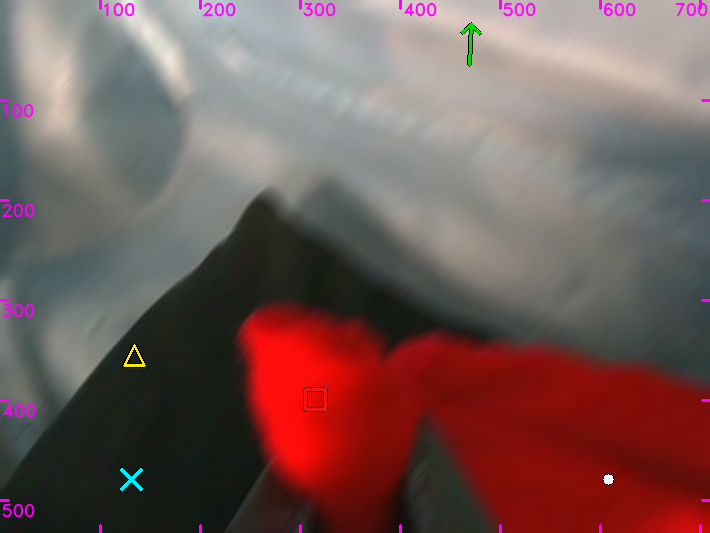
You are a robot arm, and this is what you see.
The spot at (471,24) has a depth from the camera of sixteen centimetres.
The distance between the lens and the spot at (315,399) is seven centimetres.
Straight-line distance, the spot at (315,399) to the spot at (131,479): sixteen centimetres.
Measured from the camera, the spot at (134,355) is twenty-three centimetres away.
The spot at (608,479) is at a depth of fourteen centimetres.
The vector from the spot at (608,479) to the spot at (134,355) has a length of sixteen centimetres.
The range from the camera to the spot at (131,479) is twenty-one centimetres.
